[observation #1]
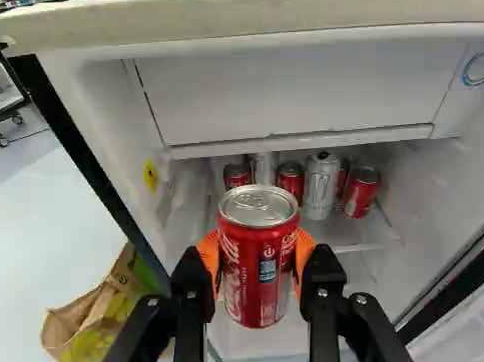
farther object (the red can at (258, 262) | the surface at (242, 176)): surface at (242, 176)
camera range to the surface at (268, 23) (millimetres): 148
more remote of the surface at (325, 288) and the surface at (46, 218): surface at (46, 218)
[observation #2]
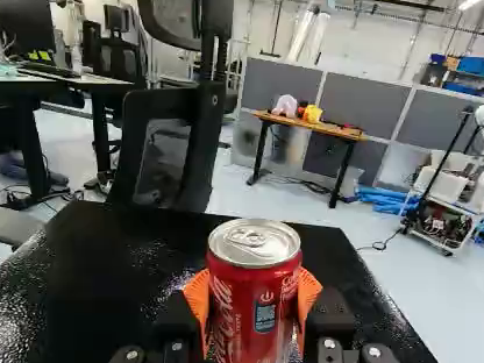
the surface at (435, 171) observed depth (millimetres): 2241
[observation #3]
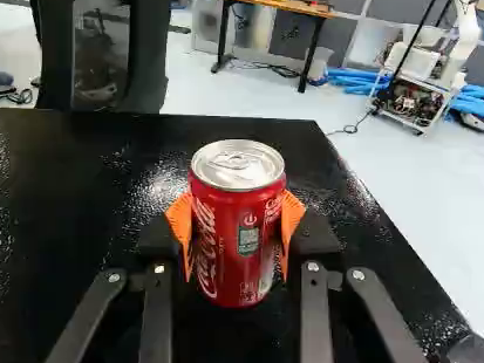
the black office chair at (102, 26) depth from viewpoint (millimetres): 475
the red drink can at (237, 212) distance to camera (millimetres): 149
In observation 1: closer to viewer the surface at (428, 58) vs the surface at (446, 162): surface at (428, 58)
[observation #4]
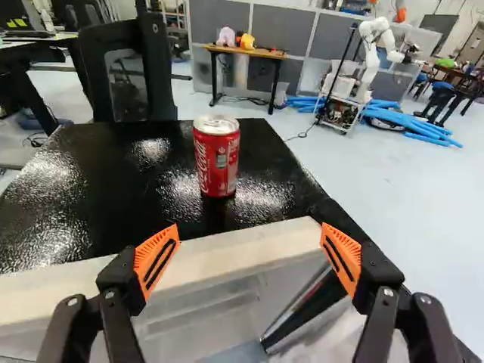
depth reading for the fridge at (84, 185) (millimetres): 267
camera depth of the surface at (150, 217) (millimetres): 237
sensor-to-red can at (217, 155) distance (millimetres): 219
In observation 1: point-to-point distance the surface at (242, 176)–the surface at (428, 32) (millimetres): 383
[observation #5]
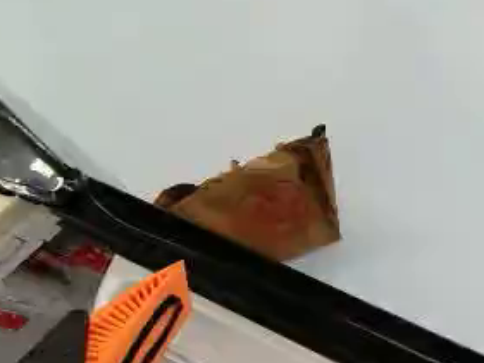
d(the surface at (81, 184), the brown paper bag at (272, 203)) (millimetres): 656
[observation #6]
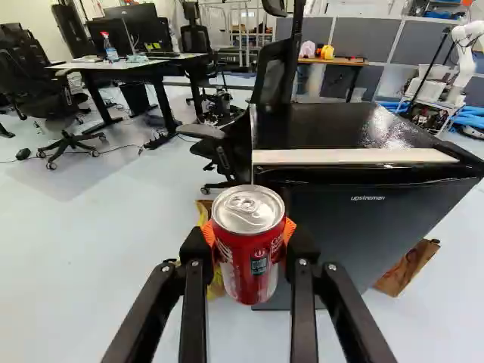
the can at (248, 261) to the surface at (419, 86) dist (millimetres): 3032
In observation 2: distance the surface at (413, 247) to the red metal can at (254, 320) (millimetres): 2614
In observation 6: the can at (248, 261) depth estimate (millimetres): 137
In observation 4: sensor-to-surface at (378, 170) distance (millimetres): 1912
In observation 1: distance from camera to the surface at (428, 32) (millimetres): 150
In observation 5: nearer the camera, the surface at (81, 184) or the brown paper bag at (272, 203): surface at (81, 184)
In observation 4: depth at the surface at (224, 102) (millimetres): 2866
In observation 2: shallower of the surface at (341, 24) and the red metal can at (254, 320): red metal can at (254, 320)
